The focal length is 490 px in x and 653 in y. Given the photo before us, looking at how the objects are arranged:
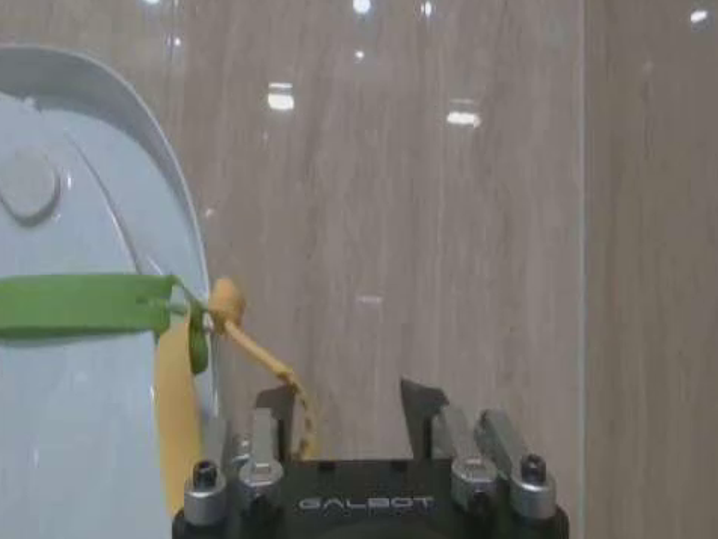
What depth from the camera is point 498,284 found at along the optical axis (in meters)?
0.479

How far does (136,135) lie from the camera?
288 millimetres

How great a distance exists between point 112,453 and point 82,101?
0.195 metres

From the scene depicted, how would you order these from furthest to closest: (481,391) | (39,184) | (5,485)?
(481,391) > (39,184) > (5,485)

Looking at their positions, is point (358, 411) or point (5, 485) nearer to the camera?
point (5, 485)

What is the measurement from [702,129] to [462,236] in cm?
20.4

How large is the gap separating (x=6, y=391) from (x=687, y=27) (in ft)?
1.513

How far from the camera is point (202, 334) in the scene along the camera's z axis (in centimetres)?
21.3

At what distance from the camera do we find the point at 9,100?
0.872 ft

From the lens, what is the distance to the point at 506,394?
0.461m

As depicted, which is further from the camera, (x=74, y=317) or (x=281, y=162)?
(x=281, y=162)

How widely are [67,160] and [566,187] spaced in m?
0.432

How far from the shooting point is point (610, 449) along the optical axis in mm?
446

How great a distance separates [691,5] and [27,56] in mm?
465

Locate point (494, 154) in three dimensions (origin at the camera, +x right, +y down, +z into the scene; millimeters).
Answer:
(137, -88, 502)

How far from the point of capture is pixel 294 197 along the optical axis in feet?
1.664

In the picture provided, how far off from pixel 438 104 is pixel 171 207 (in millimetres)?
331

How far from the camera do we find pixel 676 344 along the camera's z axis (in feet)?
1.190

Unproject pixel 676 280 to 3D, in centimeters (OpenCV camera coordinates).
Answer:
(23.2, 0.6, 36.7)

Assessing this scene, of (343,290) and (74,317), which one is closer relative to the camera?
(74,317)

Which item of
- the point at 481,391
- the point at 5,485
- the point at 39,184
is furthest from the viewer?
the point at 481,391

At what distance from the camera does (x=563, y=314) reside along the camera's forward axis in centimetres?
46.9

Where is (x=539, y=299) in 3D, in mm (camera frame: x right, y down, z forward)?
(171, 21, 473)
